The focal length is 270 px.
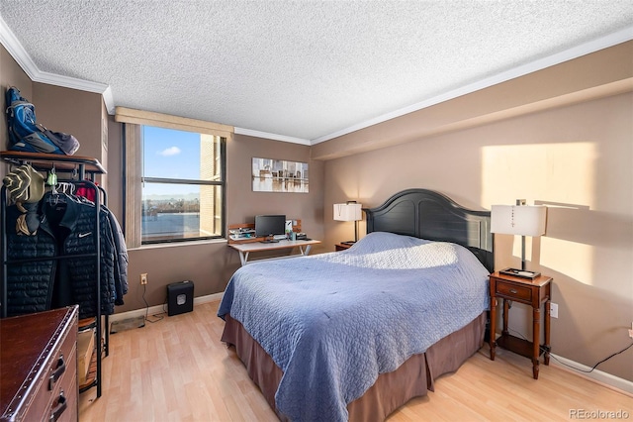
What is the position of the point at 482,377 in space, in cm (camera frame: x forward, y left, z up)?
(209, -129, -130)

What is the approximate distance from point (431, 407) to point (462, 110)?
8.23ft

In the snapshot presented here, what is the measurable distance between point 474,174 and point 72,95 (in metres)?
3.91

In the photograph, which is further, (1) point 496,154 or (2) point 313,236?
(2) point 313,236

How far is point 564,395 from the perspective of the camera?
190 cm

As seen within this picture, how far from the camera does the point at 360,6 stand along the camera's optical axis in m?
1.52

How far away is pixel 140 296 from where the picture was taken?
10.6 feet

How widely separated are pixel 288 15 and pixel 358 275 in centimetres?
196

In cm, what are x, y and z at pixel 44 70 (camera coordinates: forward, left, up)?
(219, 224, 115)

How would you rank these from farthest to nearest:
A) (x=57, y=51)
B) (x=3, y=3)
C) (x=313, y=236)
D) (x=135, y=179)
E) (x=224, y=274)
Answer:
(x=313, y=236) > (x=224, y=274) > (x=135, y=179) > (x=57, y=51) > (x=3, y=3)

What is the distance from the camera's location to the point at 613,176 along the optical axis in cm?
200

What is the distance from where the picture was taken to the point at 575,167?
217 cm

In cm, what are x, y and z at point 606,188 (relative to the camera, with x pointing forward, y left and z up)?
(203, -221, 17)

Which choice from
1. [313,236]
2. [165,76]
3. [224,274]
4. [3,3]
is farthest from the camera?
[313,236]

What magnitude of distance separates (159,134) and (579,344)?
15.9 ft

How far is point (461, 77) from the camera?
93.6 inches

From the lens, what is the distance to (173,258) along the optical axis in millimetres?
3453

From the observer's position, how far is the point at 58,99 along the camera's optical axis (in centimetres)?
233

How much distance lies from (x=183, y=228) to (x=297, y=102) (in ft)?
7.61

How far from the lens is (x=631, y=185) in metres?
1.93

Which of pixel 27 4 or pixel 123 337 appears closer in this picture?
pixel 27 4

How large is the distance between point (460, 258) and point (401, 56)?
182cm

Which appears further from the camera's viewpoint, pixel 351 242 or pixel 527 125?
pixel 351 242
